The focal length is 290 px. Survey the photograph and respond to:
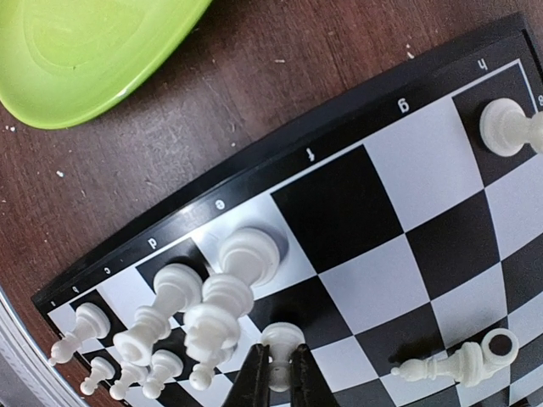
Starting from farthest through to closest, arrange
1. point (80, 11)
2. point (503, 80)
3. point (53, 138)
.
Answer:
point (53, 138)
point (80, 11)
point (503, 80)

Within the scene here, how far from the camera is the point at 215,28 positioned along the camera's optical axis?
0.089 m

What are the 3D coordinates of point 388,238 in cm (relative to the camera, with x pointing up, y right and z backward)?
(-1.2, 3.6, -8.6)

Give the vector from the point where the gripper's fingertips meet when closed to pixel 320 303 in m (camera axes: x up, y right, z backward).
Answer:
(0.018, 0.014, -0.004)

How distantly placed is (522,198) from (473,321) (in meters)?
0.053

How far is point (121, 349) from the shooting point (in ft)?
0.215

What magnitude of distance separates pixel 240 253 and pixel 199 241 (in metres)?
0.020

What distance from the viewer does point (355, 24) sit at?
0.272 ft

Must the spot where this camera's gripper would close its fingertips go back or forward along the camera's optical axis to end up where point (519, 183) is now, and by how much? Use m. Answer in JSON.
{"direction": "back", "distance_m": 0.018}

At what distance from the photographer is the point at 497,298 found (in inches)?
3.45

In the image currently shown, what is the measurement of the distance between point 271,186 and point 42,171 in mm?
125

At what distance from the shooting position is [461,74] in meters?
0.068

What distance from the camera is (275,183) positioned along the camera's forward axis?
0.086 m

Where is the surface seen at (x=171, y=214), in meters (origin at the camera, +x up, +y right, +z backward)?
(-0.004, -0.035, -0.093)

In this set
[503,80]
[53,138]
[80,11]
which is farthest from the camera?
[53,138]

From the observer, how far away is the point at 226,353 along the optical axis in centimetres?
10.4

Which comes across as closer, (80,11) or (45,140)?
(80,11)

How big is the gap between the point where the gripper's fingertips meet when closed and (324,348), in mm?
21

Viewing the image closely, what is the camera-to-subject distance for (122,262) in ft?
0.339

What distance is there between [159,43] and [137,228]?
0.065 meters

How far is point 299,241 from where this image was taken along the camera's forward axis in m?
0.090

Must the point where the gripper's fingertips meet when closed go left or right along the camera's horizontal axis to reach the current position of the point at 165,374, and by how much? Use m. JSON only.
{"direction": "left", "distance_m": 0.051}

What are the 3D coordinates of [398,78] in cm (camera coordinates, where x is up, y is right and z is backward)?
(3.5, 3.5, -7.2)

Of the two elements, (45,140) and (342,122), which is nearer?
(342,122)

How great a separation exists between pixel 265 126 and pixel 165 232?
51mm

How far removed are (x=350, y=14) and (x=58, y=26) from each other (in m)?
0.126

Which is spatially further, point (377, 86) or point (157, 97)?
point (157, 97)
